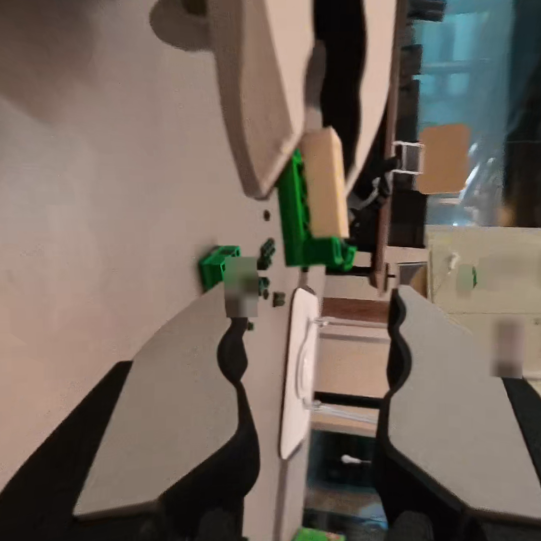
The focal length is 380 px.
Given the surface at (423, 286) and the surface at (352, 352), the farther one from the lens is the surface at (352, 352).
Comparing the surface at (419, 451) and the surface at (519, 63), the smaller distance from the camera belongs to the surface at (419, 451).
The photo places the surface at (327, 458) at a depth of 380 cm.
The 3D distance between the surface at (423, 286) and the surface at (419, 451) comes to 45 cm.
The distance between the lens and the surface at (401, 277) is 291 cm.
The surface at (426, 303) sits 11 cm from the camera.
